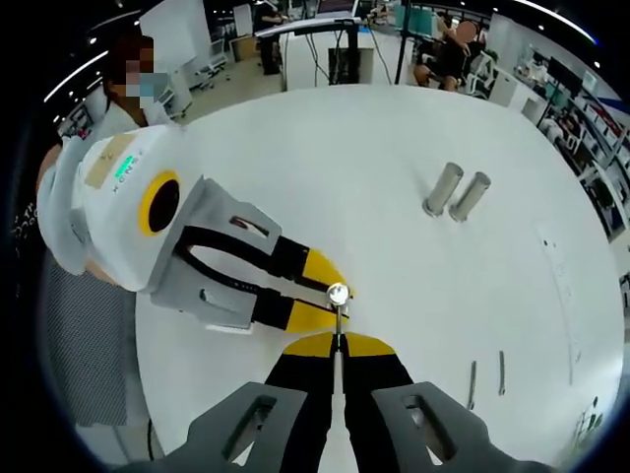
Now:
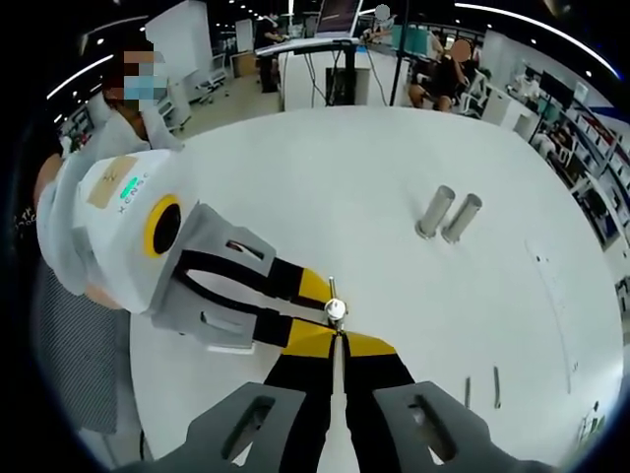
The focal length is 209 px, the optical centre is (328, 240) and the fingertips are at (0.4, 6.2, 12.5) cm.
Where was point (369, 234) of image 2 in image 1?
[375, 211]
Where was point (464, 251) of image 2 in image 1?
[471, 231]
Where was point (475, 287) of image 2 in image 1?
[482, 268]
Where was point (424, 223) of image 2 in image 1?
[432, 201]
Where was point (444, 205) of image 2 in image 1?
[452, 183]
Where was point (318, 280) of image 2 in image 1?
[323, 260]
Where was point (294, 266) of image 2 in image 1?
[300, 245]
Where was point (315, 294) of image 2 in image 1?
[319, 275]
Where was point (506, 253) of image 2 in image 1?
[513, 235]
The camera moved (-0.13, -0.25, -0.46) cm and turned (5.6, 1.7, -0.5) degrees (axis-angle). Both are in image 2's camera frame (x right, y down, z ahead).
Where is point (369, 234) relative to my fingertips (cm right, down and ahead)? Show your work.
Same point in image 1: (375, 211)
Lens distortion: small
With the camera's turn undone = (375, 211) rotated by (-5.6, -1.7, 0.5) degrees = (368, 232)
Shift in y = 232 - 234 = -2 px, too small to triangulate
Depth by eye: about 22.5 cm
Right of the camera = (x - centre x) * depth / focal length = (369 - 328) * 22.5 / 209 = 4.4 cm
Down from the camera = (y - centre y) * depth / focal length = (234 - 240) * 22.5 / 209 = -0.6 cm
From the fingertips = (right, down, depth) - fingertips = (4.4, -0.6, 22.5) - (0.4, 6.2, 12.5) = (4.0, -6.8, 10.0) cm
Between the fingers? no
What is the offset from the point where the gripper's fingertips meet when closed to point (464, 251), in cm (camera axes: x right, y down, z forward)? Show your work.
Same point in image 1: (471, 231)
Lens distortion: too large to triangulate
Depth by eye: about 21.3 cm
Right of the camera: about 16.3 cm
Down from the camera: about 1.4 cm
From the fingertips = (right, down, depth) - fingertips = (16.3, 1.4, 21.3) - (0.4, 6.2, 12.5) = (15.9, -4.8, 8.8) cm
Between the fingers? no
